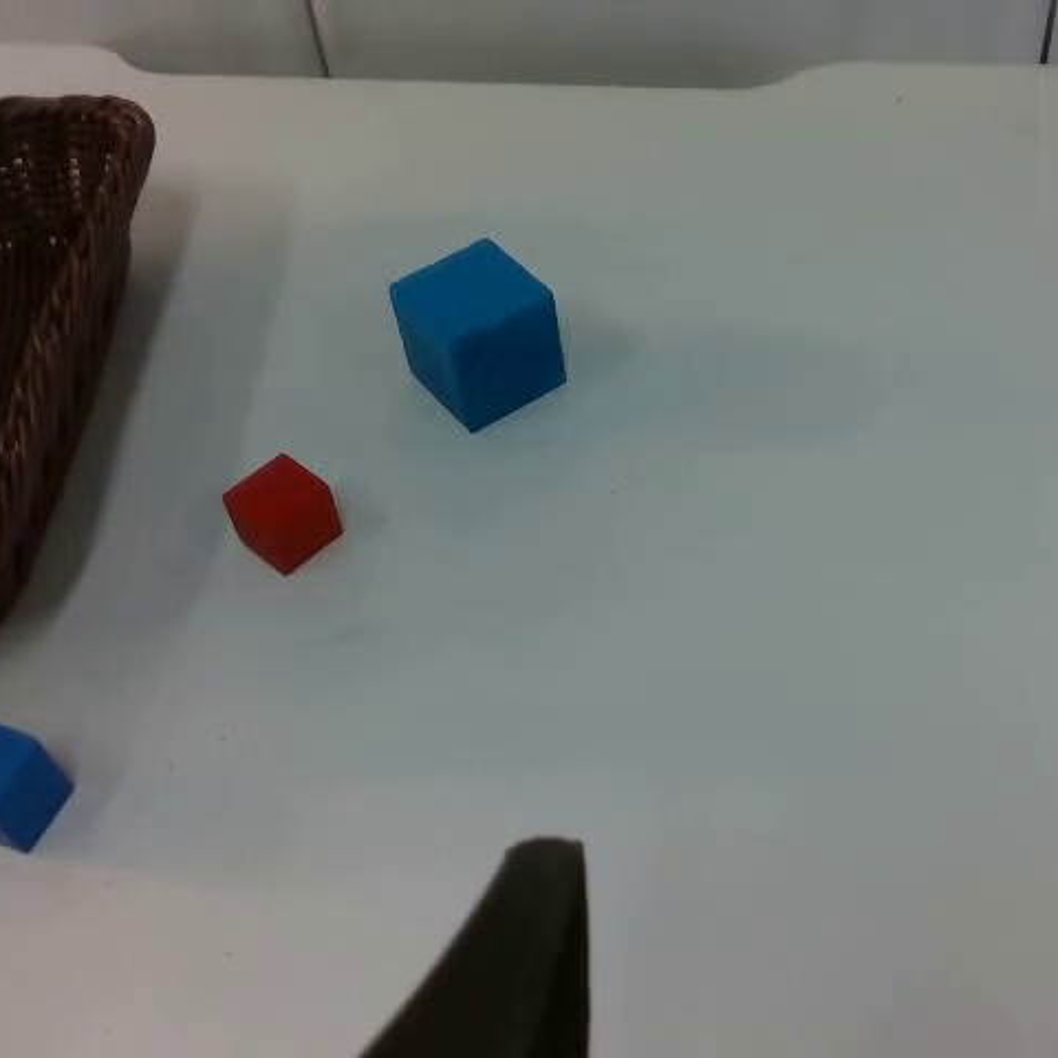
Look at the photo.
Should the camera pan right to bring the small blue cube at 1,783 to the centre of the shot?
No
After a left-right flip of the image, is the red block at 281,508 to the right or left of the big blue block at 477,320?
Right
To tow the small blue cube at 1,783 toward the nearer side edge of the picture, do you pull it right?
No
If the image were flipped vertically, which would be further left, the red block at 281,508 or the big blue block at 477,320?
The red block
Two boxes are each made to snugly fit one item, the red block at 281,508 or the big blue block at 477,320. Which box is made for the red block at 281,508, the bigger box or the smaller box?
The smaller box
